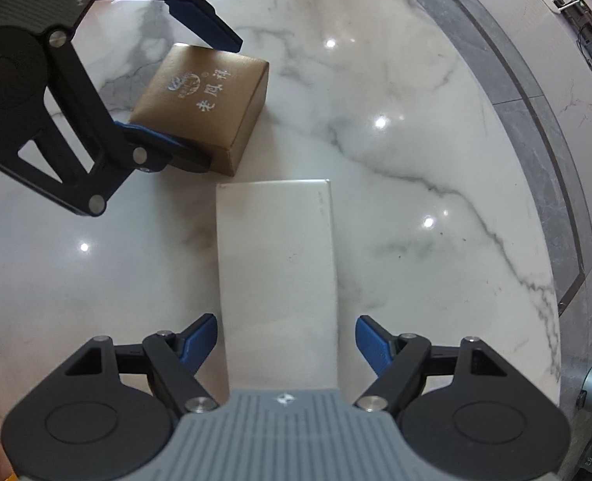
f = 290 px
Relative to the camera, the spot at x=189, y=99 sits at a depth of 146 mm.
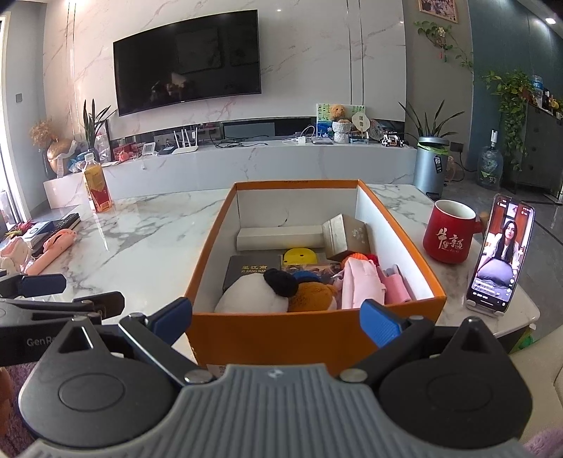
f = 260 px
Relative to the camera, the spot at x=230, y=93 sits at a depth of 1529 mm.
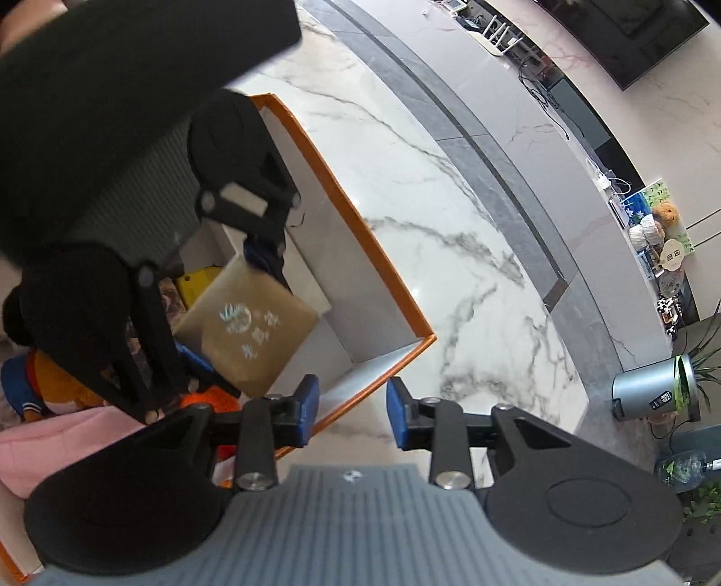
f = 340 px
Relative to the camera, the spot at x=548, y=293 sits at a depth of 1106 mm.
